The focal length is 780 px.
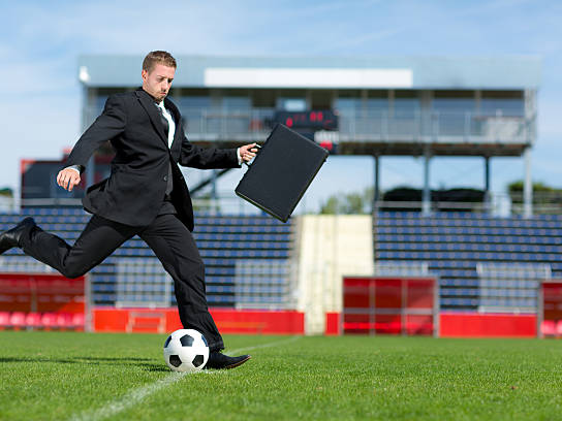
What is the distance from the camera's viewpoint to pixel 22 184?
42.0 meters

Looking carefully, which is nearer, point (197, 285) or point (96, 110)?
point (197, 285)

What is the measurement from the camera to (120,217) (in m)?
5.53

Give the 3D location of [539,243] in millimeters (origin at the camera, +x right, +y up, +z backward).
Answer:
(9405, -1183, -28310)

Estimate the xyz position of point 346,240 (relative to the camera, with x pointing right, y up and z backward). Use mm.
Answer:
(2559, -1189, -30334)

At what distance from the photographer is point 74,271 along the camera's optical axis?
5.66 metres

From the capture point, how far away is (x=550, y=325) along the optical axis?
22.7m

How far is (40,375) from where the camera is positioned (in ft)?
17.8

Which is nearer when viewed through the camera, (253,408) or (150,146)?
(253,408)

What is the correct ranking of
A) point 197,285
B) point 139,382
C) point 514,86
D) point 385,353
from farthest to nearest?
point 514,86, point 385,353, point 197,285, point 139,382

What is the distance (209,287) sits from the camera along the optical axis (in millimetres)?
25919

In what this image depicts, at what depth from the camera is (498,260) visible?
2714cm

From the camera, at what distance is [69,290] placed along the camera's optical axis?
23.1m

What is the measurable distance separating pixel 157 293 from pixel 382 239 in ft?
28.3

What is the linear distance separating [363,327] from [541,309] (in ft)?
16.6

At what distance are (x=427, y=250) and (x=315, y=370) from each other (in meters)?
22.2

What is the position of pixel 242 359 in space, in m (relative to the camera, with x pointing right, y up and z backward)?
(-0.31, -1.21, -6.31)

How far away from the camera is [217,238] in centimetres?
2873

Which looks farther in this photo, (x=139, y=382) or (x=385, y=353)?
(x=385, y=353)

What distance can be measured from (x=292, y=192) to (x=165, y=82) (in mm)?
1292

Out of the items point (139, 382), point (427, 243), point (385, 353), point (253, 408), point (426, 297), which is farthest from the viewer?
point (427, 243)

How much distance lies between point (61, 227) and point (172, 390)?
1011 inches

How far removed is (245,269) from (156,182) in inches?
802
